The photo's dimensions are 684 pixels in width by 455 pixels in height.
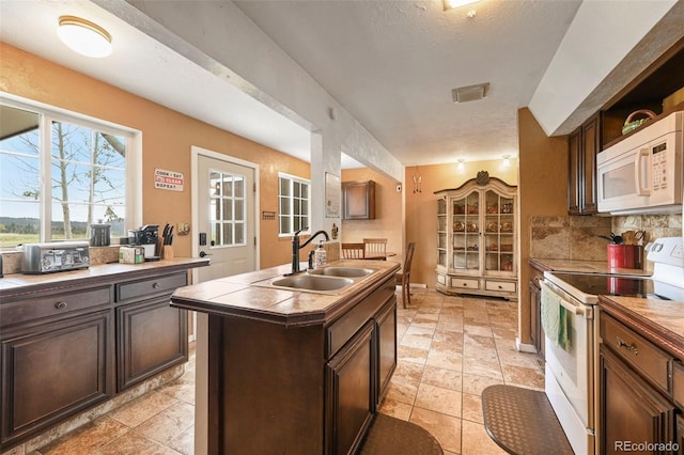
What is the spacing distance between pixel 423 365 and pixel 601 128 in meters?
2.36

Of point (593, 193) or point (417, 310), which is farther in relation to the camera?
point (417, 310)

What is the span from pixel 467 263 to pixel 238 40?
460 cm

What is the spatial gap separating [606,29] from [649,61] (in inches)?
11.4

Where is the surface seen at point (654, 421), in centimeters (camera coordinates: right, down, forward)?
(106, 66, 95)

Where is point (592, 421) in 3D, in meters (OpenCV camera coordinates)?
(1.24, 0.96, 1.38)

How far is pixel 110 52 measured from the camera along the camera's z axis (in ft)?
5.85

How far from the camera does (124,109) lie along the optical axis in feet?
7.89

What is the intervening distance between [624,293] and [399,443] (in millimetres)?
1437

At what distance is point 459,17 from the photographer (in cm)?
160

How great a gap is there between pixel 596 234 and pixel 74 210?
4570 mm

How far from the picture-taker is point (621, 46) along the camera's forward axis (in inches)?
54.4

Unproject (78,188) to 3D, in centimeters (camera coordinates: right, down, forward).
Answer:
(-211, -31, 224)

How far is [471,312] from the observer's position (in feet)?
13.0

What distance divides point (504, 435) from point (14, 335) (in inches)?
109

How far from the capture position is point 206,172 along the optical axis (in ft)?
10.4

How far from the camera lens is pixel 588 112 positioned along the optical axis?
2.11 metres

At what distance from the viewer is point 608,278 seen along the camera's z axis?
1845 millimetres

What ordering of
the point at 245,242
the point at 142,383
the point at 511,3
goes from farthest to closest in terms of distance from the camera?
the point at 245,242 > the point at 142,383 > the point at 511,3

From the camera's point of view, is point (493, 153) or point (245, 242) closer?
point (245, 242)

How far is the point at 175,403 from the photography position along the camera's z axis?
201 cm

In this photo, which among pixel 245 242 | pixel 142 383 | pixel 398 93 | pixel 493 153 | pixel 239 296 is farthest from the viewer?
pixel 493 153

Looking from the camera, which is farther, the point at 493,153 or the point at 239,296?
the point at 493,153
